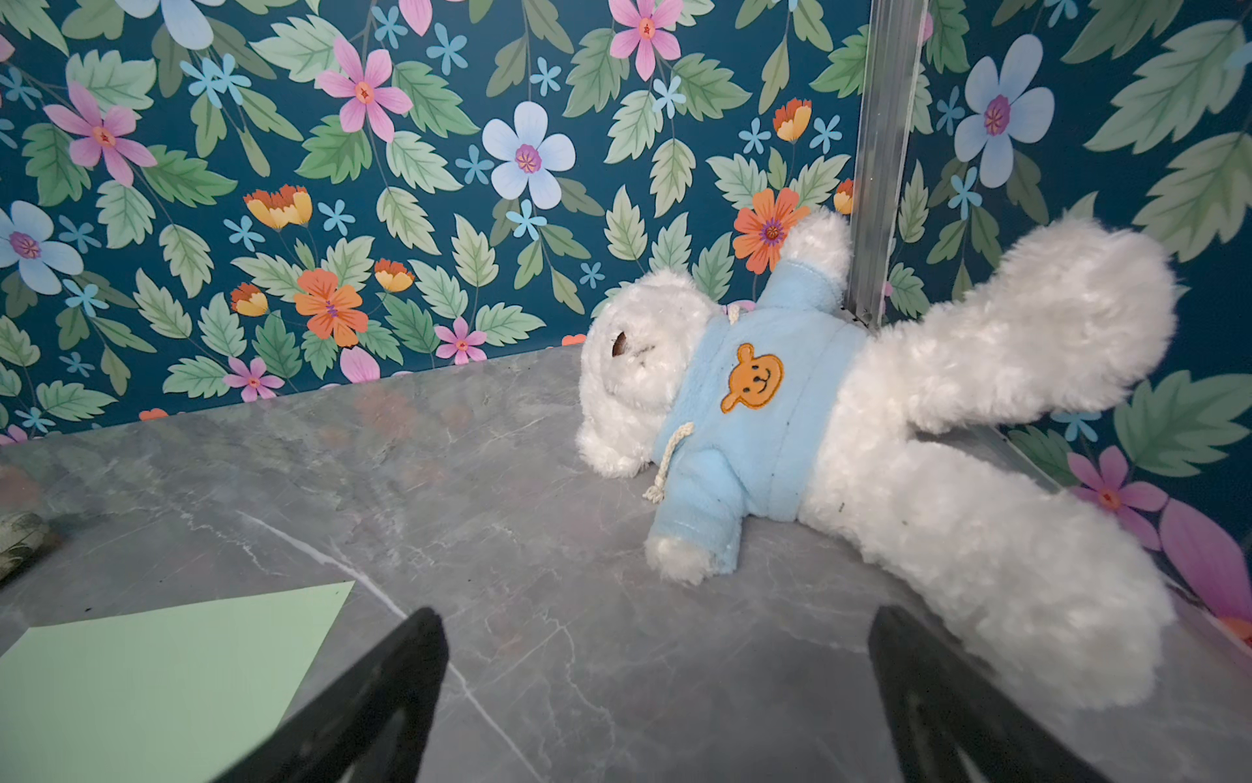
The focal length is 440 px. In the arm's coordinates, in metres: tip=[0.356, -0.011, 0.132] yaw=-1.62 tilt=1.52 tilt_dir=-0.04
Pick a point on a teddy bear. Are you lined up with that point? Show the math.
Teddy bear: at (784, 412)
Where the gripper would land if lowered straight down: below the picture
Error right in the picture ≈ 0.065 m
Error up in the picture ≈ 0.136 m
Picture right, in the arm's axes = (cos(yaw), sin(yaw)) = (cos(-1.62), sin(-1.62)) = (-0.049, -0.999)
Picture up, in the arm's axes = (-sin(yaw), cos(yaw)) = (0.999, -0.049)
Move = error right * picture right + error up * picture up = 0.065 * (-0.049, -0.999) + 0.136 * (0.999, -0.049) = (0.133, -0.072) m
New position = tip + move = (0.356, -0.011) + (0.133, -0.072) = (0.489, -0.083) m
Length of the move = sqrt(0.133^2 + (-0.072)^2) = 0.151 m
Lined up (within 0.02 m)? 0.151 >= 0.02, so no
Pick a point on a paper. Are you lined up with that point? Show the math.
Paper: at (145, 697)
Where the gripper would land if lowered straight down: below the picture
Error right in the picture ≈ -0.286 m
Error up in the picture ≈ 0.065 m
Picture right, in the arm's axes = (cos(yaw), sin(yaw)) = (cos(-1.62), sin(-1.62)) = (-0.049, -0.999)
Picture up, in the arm's axes = (-sin(yaw), cos(yaw)) = (0.999, -0.049)
Move = error right * picture right + error up * picture up = -0.286 * (-0.049, -0.999) + 0.065 * (0.999, -0.049) = (0.079, 0.283) m
New position = tip + move = (0.356, -0.011) + (0.079, 0.283) = (0.435, 0.272) m
Length of the move = sqrt(0.079^2 + 0.283^2) = 0.294 m
Lined up (within 0.02 m)? 0.294 >= 0.02, so no
